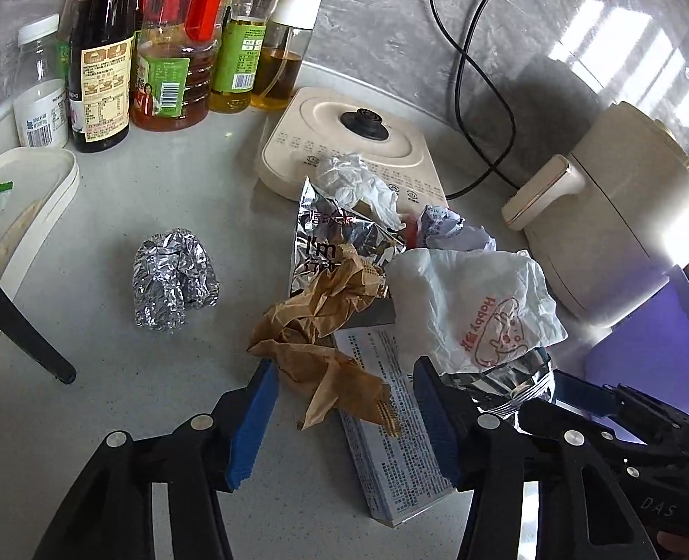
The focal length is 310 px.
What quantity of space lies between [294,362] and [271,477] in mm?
60

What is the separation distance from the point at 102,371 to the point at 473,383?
0.191 metres

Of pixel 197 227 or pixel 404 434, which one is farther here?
pixel 197 227

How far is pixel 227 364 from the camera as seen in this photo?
145 millimetres

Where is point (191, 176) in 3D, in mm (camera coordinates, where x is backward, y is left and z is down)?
(-211, 120, -82)

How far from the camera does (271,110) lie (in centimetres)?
31.6

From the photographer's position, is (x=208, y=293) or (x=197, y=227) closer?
(x=208, y=293)

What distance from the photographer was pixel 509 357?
5.52 inches

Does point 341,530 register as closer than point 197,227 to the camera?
Yes

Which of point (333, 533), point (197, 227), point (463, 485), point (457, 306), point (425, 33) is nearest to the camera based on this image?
point (463, 485)

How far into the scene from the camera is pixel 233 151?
0.809 ft

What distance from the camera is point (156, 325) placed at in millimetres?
128

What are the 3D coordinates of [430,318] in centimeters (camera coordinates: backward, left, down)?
(-15.1, -4.4, 1.9)

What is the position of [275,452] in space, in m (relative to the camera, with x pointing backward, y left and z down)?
(-0.129, 0.033, 0.083)

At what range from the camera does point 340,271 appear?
0.156m

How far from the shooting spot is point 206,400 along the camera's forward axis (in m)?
0.131

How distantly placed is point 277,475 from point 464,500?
0.116 m

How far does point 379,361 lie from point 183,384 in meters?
0.101

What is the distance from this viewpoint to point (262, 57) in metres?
0.260

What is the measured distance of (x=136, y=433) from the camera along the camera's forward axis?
10.6 cm

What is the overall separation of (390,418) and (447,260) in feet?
0.326

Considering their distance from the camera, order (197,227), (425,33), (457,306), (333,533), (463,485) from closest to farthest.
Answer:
(463,485) → (333,533) → (457,306) → (197,227) → (425,33)
